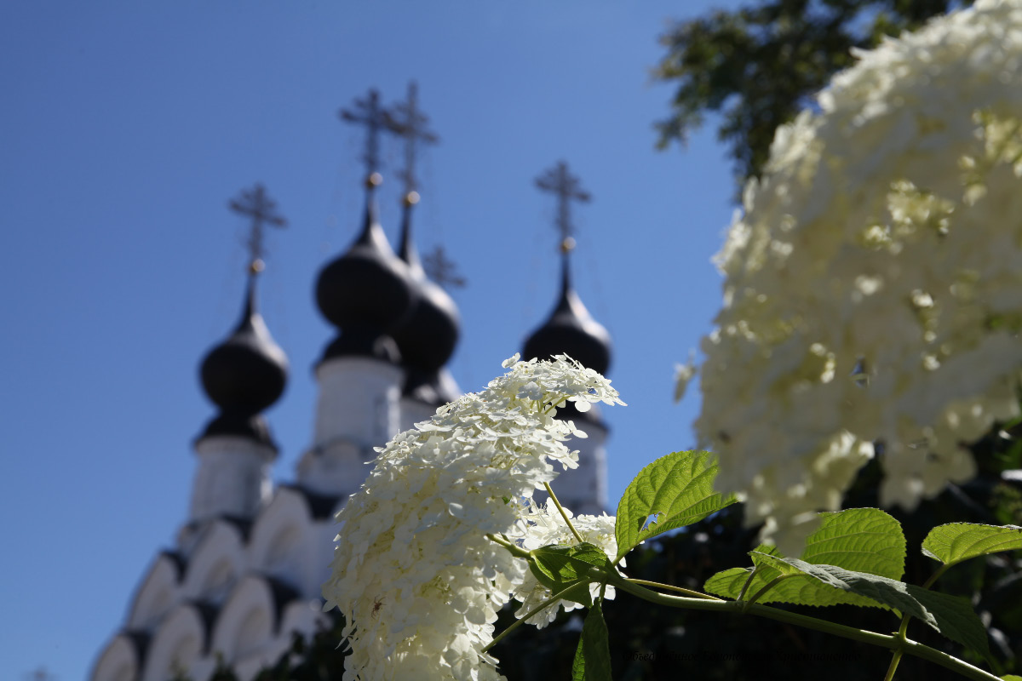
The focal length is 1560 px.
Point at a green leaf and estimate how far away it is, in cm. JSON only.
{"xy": [906, 602], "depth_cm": 69.3}
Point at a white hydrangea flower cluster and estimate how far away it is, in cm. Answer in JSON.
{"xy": [559, 533], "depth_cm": 78.7}
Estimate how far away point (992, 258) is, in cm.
53.6
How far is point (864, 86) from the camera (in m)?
0.579
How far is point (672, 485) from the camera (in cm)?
76.3
